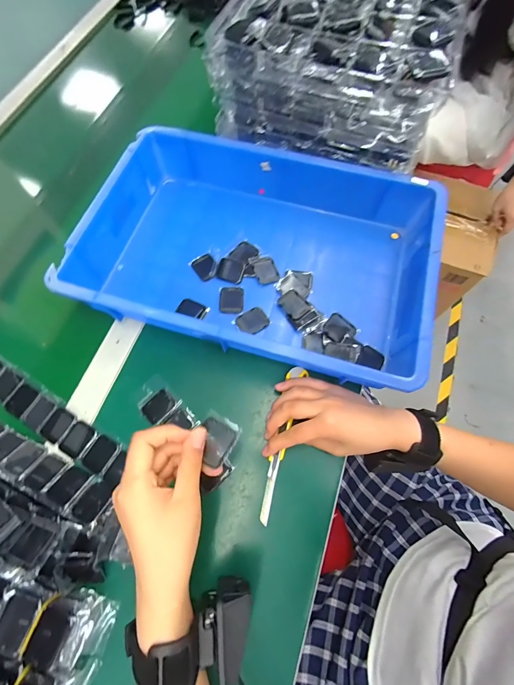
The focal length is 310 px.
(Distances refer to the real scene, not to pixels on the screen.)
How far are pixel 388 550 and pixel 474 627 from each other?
5.15 inches

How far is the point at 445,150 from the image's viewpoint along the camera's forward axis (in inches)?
34.86

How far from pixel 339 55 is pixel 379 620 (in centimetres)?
70.3

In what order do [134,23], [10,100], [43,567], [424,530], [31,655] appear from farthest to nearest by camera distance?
[134,23] → [10,100] → [424,530] → [43,567] → [31,655]

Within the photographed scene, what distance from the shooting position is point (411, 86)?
0.363m

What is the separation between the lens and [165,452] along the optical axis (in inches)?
10.47

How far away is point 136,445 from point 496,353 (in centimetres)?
142.6

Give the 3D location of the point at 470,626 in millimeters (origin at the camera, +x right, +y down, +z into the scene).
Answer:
(228, 304, 326)

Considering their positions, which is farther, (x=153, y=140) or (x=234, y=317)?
(x=153, y=140)

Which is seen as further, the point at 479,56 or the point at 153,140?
the point at 479,56

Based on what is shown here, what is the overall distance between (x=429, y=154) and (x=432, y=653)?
1052mm

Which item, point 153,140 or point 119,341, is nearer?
point 119,341

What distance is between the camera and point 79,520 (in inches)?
12.46

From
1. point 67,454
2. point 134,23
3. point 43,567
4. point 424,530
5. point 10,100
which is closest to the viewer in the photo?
point 43,567

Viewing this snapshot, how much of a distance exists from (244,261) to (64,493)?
353 millimetres

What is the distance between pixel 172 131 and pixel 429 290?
16.57 inches

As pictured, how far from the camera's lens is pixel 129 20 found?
72.4 cm

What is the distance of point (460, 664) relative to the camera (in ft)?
0.987

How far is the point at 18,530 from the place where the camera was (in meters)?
0.296

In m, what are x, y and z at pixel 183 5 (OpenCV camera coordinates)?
(-0.176, -0.805, 0.730)

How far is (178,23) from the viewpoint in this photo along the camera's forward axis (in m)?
0.734

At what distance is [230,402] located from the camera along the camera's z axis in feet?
1.374

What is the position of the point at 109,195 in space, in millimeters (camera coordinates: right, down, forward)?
(-199, -199, 412)
